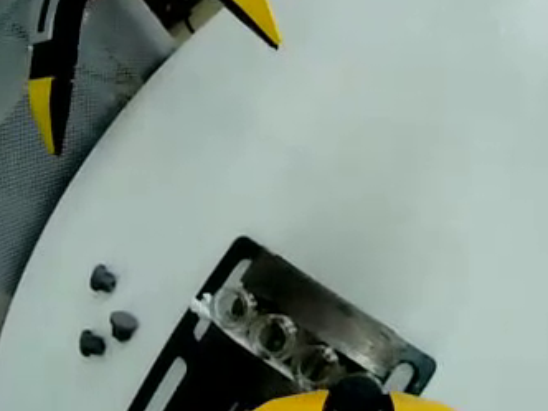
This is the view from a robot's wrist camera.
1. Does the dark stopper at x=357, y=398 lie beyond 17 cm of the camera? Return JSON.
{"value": false}
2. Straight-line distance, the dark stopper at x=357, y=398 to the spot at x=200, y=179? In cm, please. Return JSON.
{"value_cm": 17.4}
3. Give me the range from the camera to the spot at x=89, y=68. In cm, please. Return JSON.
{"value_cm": 28.5}
